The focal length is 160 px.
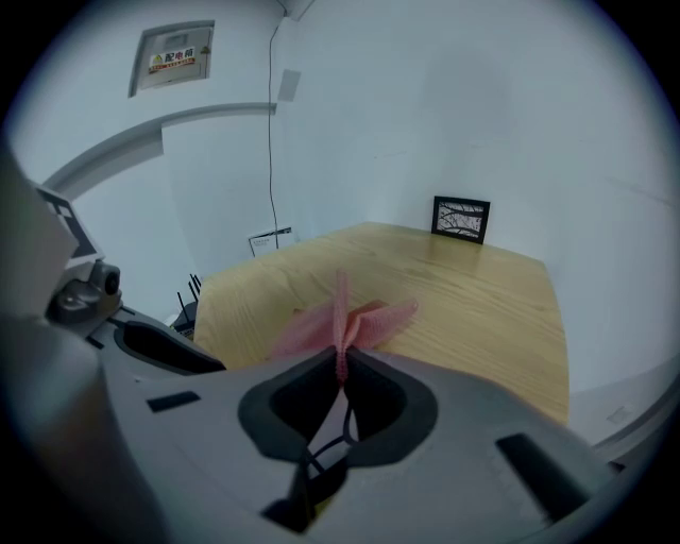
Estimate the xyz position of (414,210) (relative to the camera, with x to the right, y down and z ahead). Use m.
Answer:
(0.232, -0.179, 0.460)

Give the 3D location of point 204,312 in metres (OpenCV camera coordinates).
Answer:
(-0.225, 0.074, 0.212)

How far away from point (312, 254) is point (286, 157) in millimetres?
850

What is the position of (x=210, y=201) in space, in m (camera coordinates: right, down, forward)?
(-0.711, -0.366, 0.697)

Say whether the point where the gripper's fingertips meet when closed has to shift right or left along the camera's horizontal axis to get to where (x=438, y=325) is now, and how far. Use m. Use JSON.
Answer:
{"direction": "right", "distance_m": 0.116}

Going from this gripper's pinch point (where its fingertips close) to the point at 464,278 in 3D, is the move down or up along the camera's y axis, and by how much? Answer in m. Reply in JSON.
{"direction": "up", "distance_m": 0.035}

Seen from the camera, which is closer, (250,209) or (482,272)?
(482,272)

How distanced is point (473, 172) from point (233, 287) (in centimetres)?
59.6

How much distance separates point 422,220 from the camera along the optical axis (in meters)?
0.45

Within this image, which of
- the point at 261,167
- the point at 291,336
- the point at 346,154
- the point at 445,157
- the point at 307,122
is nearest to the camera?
the point at 291,336

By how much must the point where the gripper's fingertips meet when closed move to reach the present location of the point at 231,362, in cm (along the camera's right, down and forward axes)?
(-11.0, 4.8, 3.0)

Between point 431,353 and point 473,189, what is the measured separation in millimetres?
404

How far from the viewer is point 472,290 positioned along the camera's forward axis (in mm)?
197

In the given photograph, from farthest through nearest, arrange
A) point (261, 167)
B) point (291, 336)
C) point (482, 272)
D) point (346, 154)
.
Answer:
1. point (261, 167)
2. point (346, 154)
3. point (482, 272)
4. point (291, 336)

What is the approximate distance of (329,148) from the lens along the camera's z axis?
2.040 ft

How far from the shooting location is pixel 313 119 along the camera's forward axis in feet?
2.02

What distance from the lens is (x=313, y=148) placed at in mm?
699

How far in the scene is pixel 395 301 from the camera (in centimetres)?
20.4

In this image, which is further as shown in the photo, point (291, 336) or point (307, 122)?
point (307, 122)

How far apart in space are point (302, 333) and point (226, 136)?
42.81 inches

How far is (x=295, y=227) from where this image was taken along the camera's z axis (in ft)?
3.39

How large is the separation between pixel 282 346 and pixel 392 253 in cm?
27.9

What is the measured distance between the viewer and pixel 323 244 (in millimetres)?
432

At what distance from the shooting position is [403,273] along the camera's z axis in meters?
0.26

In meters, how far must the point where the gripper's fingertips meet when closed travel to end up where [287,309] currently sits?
0.12

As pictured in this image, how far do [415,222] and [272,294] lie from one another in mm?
457

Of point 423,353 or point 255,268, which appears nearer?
point 423,353
